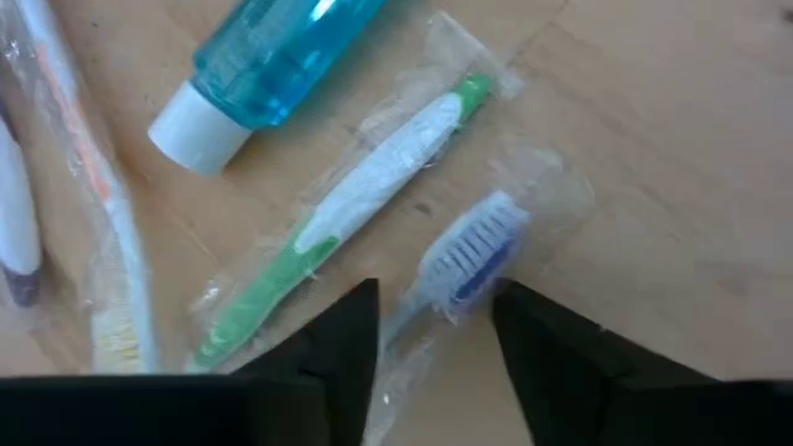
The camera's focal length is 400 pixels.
Suppose someone rolled the wrapped blue-bristled toothbrush at (471, 253) directly at the teal tube at (274, 62). Would it head toward the left or right of the photo?
left

If a wiper moved rightward across the whole photo, which would it pass later, the wrapped blue-bristled toothbrush at (471, 253) or the teal tube at (274, 62)?
the wrapped blue-bristled toothbrush

